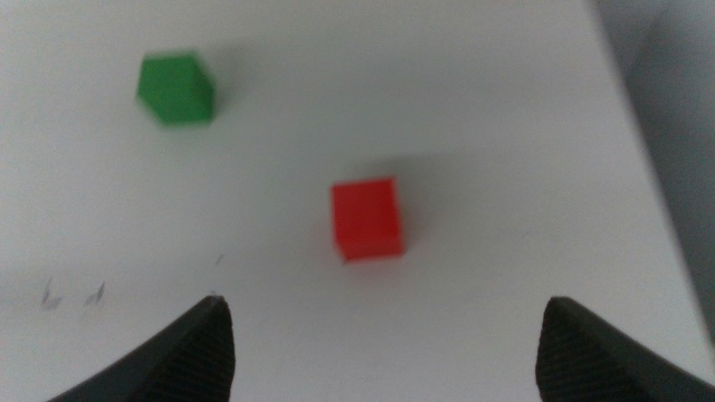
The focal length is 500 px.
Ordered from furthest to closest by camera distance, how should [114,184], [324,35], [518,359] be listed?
1. [324,35]
2. [114,184]
3. [518,359]

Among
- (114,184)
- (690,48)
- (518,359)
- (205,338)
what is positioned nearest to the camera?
(205,338)

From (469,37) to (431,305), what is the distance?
262 millimetres

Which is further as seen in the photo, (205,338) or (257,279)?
(257,279)

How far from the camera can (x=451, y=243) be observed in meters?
0.410

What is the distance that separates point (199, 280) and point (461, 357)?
0.219 meters

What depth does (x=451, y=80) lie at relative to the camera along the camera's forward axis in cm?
47.3

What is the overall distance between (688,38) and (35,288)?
0.758 m

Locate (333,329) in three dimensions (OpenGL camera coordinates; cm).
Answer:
(-1.9, -10.1, -39.4)

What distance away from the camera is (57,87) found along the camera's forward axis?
1.690ft

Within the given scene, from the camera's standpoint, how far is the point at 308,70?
494 millimetres

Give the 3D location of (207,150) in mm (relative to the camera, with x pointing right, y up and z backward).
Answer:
(-140, 46, -470)

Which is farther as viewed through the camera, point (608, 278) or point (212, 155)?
point (212, 155)

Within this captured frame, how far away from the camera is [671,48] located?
65.6 centimetres

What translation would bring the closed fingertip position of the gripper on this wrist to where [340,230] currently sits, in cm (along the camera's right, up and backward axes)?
(-2.0, 0.9, -25.2)

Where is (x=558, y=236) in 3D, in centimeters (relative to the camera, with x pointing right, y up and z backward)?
(15.9, -2.9, -40.4)

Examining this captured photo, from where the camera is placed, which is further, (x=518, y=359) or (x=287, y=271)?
(x=287, y=271)

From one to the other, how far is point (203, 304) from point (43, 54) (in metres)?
0.550

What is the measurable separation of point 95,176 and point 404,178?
11.25 inches

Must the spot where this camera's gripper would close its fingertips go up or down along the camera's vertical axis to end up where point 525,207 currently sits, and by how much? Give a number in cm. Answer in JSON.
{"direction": "up", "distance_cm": 2.6}

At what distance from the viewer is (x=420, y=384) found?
1.222ft

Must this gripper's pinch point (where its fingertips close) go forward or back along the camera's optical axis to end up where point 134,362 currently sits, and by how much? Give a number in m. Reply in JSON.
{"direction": "back", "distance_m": 0.034}

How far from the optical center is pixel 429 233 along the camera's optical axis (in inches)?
16.33

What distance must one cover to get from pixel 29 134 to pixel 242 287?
0.910ft

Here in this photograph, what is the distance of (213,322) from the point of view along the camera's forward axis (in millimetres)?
103

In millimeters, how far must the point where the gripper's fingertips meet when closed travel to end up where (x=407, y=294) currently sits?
285

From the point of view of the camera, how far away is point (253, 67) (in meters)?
0.502
